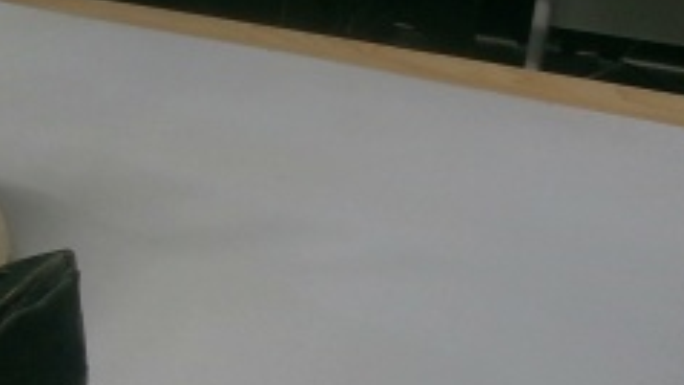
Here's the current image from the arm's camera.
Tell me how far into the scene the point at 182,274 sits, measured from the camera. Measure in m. 0.254 m.
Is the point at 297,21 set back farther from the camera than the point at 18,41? Yes.
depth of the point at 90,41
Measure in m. 0.489 m.
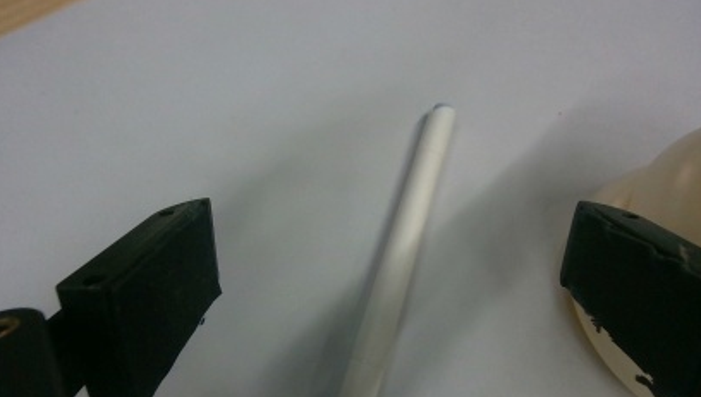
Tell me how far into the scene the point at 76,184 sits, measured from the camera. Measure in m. 0.160 m.
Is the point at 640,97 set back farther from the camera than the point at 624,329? Yes.
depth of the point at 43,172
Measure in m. 0.161 m.
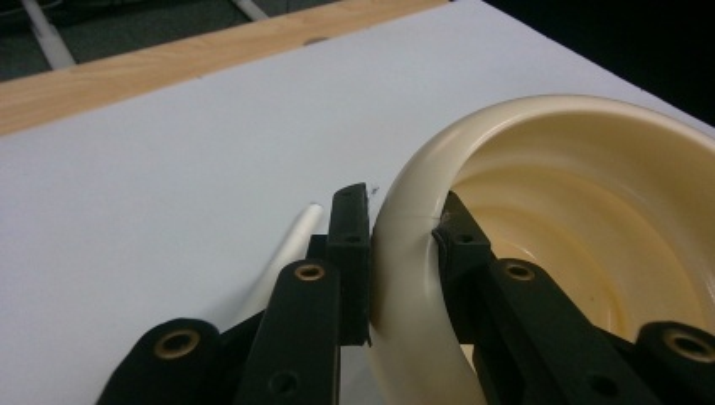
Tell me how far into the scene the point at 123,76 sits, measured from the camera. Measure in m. 0.337 m.
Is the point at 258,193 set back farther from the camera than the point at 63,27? No.
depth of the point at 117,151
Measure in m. 0.258 m.
